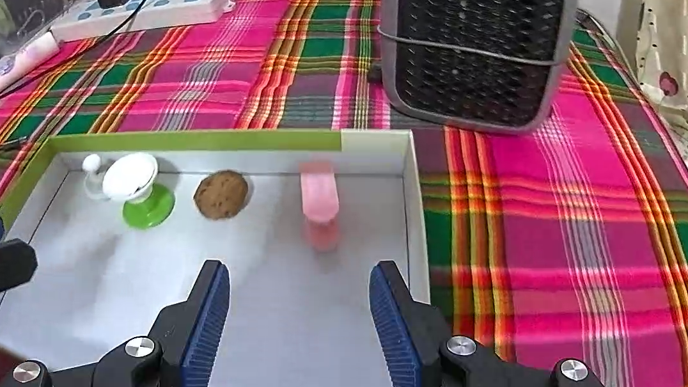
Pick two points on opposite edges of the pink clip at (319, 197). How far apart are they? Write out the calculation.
Actual size ~ 4.6 cm
Edge pixels: (317, 162), (324, 250)
Size in the image = sqrt((324 - 317)**2 + (250 - 162)**2) = 88 px
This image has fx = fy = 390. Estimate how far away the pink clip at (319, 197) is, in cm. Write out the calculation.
Distance from the camera = focal length * actual size / size in the image = 390 * 4.6 / 88 = 20.4 cm
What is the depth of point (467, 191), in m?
0.21
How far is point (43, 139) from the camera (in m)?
0.29
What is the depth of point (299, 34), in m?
0.36
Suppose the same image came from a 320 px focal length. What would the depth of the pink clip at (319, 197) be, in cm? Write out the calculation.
Distance from the camera = focal length * actual size / size in the image = 320 * 4.6 / 88 = 16.7 cm
